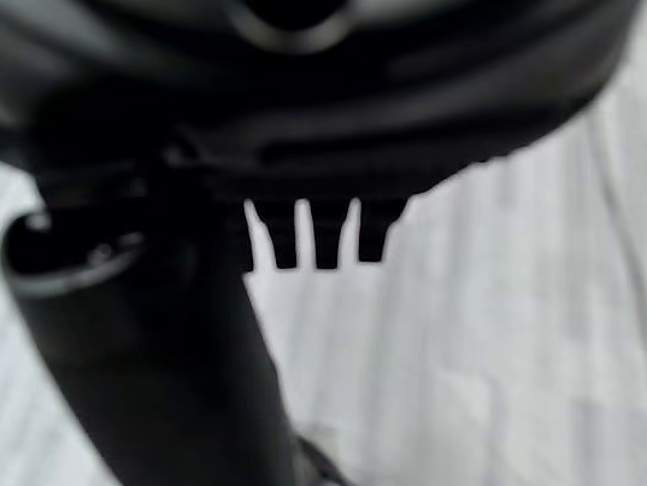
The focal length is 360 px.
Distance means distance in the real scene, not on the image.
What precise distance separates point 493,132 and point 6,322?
3.312 feet

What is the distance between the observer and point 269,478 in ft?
0.343

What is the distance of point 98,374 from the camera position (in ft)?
0.231

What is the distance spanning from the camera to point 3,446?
66.4 cm

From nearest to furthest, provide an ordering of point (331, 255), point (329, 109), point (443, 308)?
point (329, 109) < point (331, 255) < point (443, 308)

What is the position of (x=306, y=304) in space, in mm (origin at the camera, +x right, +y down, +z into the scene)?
(-34, 122, 712)

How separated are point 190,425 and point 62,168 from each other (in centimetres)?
6.0

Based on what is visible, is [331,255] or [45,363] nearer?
[45,363]

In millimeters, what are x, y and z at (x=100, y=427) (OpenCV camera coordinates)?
(-49, 41, 78)

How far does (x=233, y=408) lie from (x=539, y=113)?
0.088m

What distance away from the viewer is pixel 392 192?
82mm

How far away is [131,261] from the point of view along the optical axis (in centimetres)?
6.5

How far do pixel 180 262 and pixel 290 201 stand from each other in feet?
0.132

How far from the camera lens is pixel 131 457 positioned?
0.083 m

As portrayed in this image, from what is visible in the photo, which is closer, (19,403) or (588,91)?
(588,91)

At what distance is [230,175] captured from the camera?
6.7 centimetres

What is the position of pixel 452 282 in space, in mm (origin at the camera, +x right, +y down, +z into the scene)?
(250, 78, 706)

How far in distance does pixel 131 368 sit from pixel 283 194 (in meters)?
0.047

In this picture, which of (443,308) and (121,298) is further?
(443,308)

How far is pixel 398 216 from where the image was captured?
4.92 inches

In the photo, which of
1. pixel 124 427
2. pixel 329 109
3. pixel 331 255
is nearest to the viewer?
pixel 329 109

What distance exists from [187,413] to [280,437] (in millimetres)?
36

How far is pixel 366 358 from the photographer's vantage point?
0.662 metres
